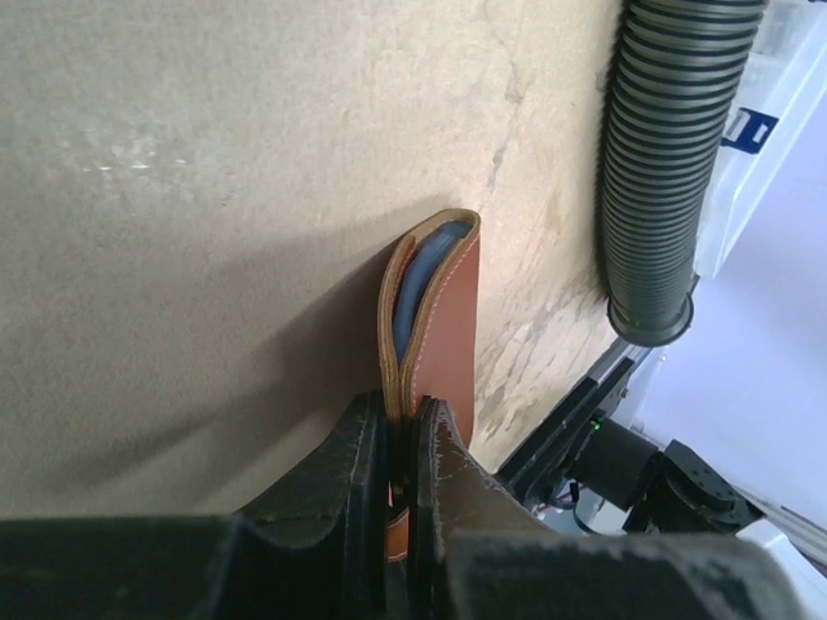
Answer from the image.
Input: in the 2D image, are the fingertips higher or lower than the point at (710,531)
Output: higher
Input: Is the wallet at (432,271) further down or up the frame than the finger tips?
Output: up
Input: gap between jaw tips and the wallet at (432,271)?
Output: roughly 1.4 inches
